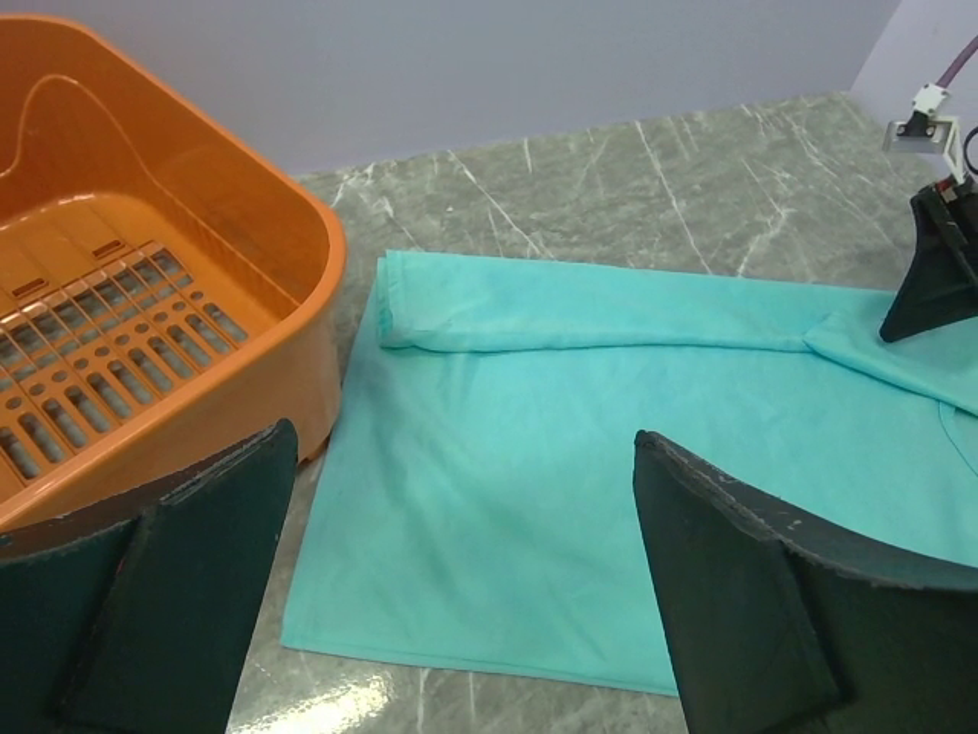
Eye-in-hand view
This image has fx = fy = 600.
1. Does a forward translation of 40 centimeters leave the gripper's fingertips short of the point level with the basket at pixel (171,271)? Write 1 for yes and 0 for no.
0
2. Horizontally, is the basket at pixel (171,271) to the left or right of the gripper in the frame?
left
3. Horizontal direction for moving the basket at pixel (171,271) to the teal cloth at pixel (474,542)? (left/right)
right
4. To place the teal cloth at pixel (474,542) at the basket at pixel (171,271), would a person move it down or up in the picture?
up
